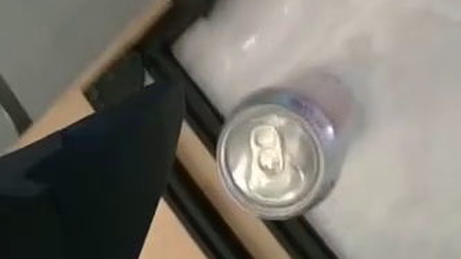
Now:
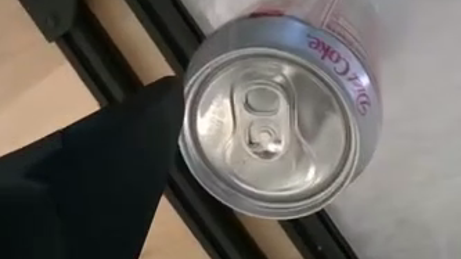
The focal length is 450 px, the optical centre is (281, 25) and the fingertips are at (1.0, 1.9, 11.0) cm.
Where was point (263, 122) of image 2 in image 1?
[267, 151]
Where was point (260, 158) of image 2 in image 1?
[266, 175]
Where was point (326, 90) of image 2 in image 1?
[303, 130]
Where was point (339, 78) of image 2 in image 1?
[310, 120]
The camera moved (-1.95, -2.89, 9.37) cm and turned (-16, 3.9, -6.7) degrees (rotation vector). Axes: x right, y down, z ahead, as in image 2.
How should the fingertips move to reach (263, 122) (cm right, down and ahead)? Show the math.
Match in image 1: (267, 151)
Lens distortion: small
Without the rotation = (267, 151) rotated by (16, -3.9, 6.7) degrees = (230, 19)
Shift in y = 19 − 122 = -103 px
Pixels from centre = 19 − 25 = -6 px
Depth = (focal length × move down − pixels from centre × move ahead) ÷ shift = (450 × (-2.89) − (-6) × 9.37) ÷ (-103) = (-1300.5 − (-56.22)) ÷ (-103) = -1244.28 ÷ (-103) = 12.1 cm
Right of the camera = (x − centre x) × depth ÷ focal length = (263 − 281) × 12.1 ÷ 450 = -0.5 cm
Down from the camera = (y − centre y) × depth ÷ focal length = (122 − 25) × 12.1 ÷ 450 = 2.6 cm
Offset = (right, down, depth) − fingertips = (-0.5, 2.6, 12.1) − (1.0, 1.9, 11.0) = (-1.5, 0.7, 1.1) cm
Between the fingers? maybe
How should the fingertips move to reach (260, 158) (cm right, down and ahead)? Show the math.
Match in image 1: (266, 175)
Lens distortion: small
Without the rotation = (266, 175) rotated by (16, -3.9, 6.7) degrees = (227, 40)
Shift in y = 40 − 158 = -118 px
Pixels from centre = 40 − 25 = 15 px
Depth = (focal length × move down − pixels from centre × move ahead) ÷ shift = (450 × (-2.89) − 15 × 9.37) ÷ (-118) = (-1300.5 − 140.55) ÷ (-118) = -1441.05 ÷ (-118) = 12.2 cm
Right of the camera = (x − centre x) × depth ÷ focal length = (260 − 281) × 12.2 ÷ 450 = -0.6 cm
Down from the camera = (y − centre y) × depth ÷ focal length = (158 − 25) × 12.2 ÷ 450 = 3.6 cm
Offset = (right, down, depth) − fingertips = (-0.6, 3.6, 12.2) − (1.0, 1.9, 11.0) = (-1.6, 1.7, 1.2) cm
Between the fingers? no
